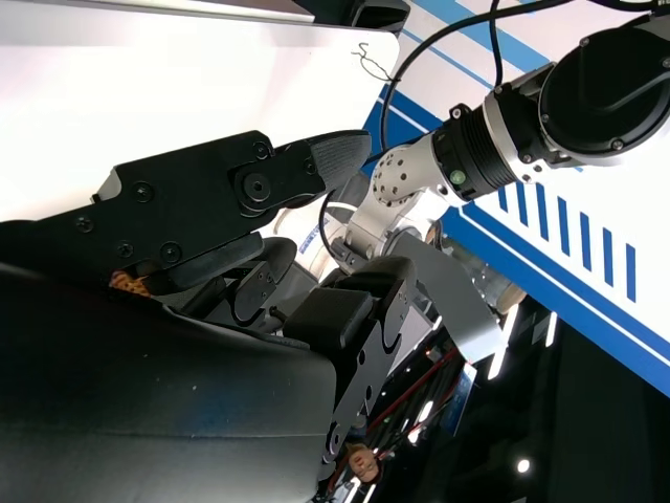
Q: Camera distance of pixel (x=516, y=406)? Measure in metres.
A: 3.928 m.
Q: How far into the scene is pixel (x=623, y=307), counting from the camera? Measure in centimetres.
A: It's 106.4 cm away.
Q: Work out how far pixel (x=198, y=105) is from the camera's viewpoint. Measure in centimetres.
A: Pixel (x=198, y=105) sits about 28.0 cm away.
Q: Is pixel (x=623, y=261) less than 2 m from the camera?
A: Yes
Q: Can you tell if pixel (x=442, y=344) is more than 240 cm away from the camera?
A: Yes
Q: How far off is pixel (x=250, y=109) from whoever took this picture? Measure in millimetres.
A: Maybe 335 mm.
